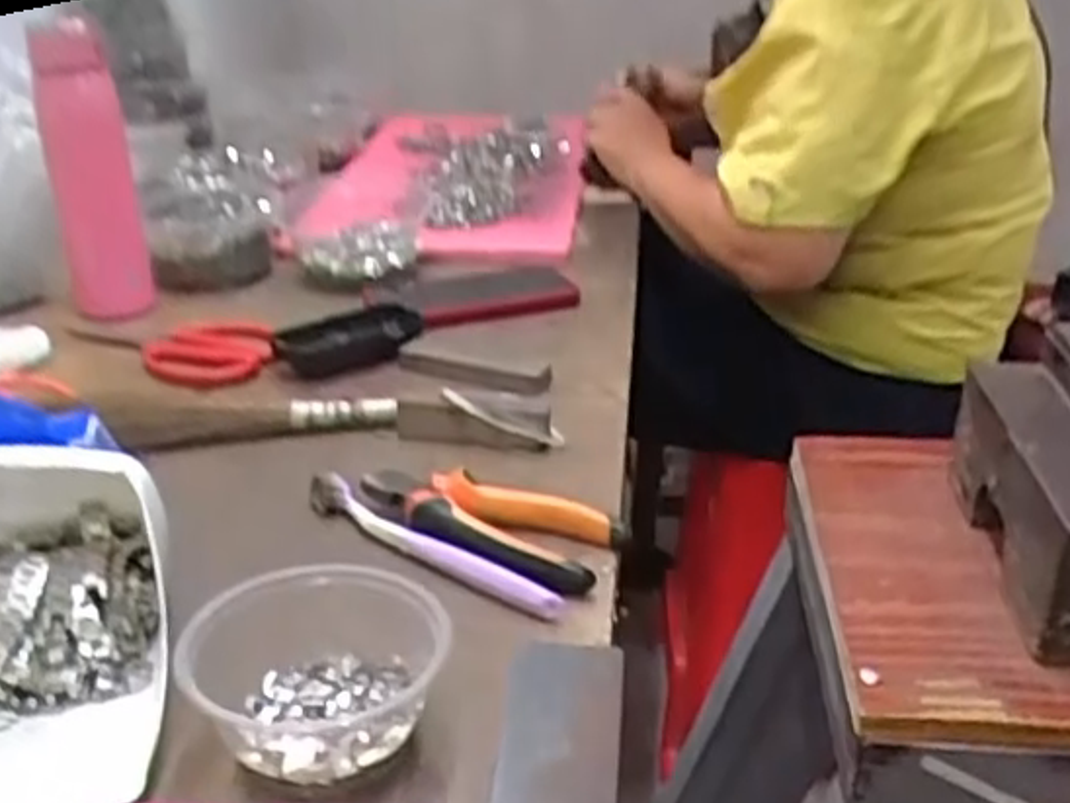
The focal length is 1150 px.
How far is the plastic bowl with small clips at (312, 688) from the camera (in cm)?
48.2
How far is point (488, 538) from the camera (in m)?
0.60
